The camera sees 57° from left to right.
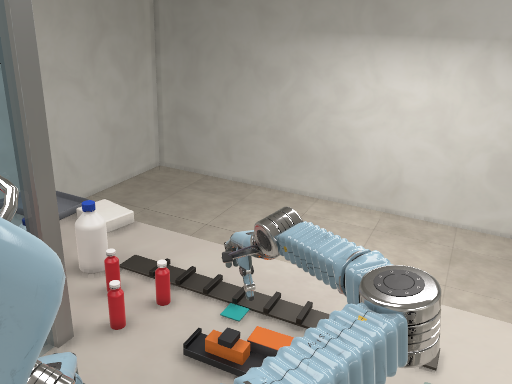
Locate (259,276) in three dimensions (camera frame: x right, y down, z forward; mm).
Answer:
(11, 263, 1462)

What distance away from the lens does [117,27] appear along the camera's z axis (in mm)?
4094

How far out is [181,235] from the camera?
66.90 inches

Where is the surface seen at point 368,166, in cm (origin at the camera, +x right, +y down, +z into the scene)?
(96.9, -22.0, 404.2)

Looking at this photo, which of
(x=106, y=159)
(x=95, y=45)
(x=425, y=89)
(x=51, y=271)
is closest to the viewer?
(x=51, y=271)

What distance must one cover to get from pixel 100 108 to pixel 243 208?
1.525 m

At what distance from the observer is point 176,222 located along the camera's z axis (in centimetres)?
375.3

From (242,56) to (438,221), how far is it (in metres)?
2.229

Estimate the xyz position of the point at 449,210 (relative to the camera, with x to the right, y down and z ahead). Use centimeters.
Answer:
(159.2, 15.2, 385.9)

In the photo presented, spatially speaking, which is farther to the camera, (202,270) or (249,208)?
(249,208)

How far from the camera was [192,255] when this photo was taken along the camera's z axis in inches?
61.71

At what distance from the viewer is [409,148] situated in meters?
3.842

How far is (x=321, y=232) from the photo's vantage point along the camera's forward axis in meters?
0.722

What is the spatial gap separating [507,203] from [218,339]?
3.300 metres

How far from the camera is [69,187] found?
3952 mm

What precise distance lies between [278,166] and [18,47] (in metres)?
3.609

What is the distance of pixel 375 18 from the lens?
3642mm

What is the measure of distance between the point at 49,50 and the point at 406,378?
3.419 m

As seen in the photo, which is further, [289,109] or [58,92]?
[289,109]

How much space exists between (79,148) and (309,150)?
1994 millimetres

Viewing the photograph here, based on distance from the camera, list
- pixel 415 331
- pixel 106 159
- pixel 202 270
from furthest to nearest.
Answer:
1. pixel 106 159
2. pixel 202 270
3. pixel 415 331

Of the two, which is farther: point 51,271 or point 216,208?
point 216,208

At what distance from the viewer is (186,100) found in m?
4.641
